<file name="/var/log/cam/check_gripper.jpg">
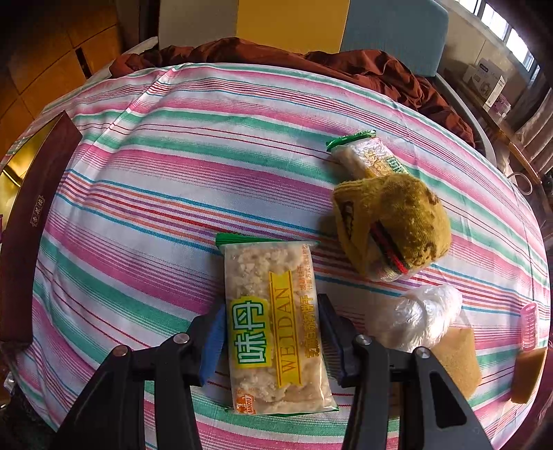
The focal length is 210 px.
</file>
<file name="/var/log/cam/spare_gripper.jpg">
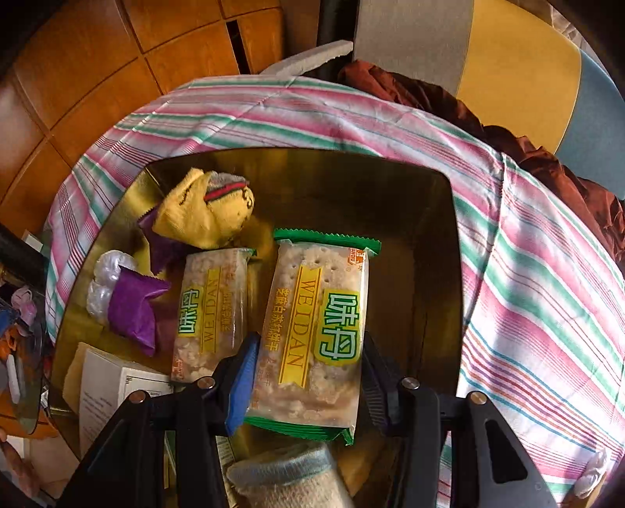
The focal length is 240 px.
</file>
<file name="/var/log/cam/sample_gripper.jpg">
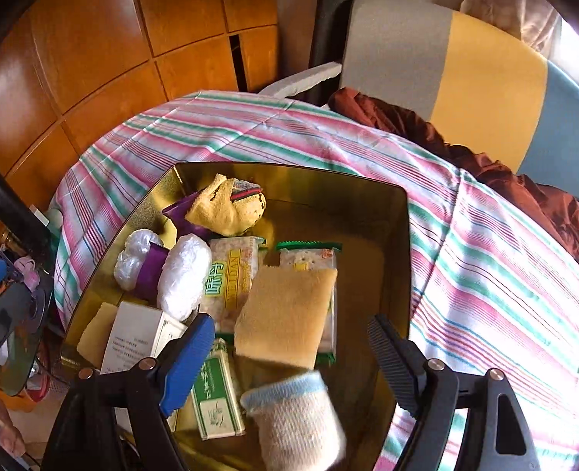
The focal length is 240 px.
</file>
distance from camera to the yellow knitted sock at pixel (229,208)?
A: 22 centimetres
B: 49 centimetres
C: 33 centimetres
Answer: A: 22 centimetres
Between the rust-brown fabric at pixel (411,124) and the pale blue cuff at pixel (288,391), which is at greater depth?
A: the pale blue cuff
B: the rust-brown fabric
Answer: B: the rust-brown fabric
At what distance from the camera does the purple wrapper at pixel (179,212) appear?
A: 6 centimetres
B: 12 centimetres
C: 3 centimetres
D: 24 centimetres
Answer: D: 24 centimetres
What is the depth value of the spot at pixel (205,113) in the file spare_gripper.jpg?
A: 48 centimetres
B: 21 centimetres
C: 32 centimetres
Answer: C: 32 centimetres
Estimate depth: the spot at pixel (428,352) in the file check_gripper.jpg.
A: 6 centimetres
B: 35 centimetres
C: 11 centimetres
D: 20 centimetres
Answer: A: 6 centimetres
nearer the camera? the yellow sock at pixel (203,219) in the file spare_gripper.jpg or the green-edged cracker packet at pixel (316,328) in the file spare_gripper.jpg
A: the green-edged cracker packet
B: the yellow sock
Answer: A: the green-edged cracker packet
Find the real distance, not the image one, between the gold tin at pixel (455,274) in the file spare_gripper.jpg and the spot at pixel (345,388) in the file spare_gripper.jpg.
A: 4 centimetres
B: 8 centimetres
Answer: B: 8 centimetres
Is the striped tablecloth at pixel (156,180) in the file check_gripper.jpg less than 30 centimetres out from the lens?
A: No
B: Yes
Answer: B: Yes
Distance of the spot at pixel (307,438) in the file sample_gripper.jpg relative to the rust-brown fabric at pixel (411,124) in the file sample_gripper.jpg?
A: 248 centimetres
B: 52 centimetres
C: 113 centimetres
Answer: B: 52 centimetres
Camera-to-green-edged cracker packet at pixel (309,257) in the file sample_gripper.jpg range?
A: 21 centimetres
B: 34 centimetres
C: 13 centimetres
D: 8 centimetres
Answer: A: 21 centimetres
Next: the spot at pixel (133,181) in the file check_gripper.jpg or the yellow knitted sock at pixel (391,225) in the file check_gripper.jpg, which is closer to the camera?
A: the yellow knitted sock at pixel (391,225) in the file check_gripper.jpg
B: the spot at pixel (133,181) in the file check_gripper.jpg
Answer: A: the yellow knitted sock at pixel (391,225) in the file check_gripper.jpg
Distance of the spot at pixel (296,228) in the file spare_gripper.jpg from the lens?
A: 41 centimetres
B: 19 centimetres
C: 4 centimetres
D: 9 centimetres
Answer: B: 19 centimetres
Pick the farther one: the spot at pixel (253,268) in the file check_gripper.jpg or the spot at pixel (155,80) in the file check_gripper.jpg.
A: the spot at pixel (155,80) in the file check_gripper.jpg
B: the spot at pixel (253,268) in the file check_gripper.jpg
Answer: A: the spot at pixel (155,80) in the file check_gripper.jpg
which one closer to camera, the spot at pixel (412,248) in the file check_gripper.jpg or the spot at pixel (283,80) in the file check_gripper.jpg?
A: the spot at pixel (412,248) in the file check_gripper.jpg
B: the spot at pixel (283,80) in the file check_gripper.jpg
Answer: A: the spot at pixel (412,248) in the file check_gripper.jpg
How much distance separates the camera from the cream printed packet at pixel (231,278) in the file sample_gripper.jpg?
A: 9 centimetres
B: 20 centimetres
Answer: B: 20 centimetres
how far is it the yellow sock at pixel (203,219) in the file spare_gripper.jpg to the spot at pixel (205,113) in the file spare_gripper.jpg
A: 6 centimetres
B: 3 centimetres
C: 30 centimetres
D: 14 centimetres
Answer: C: 30 centimetres
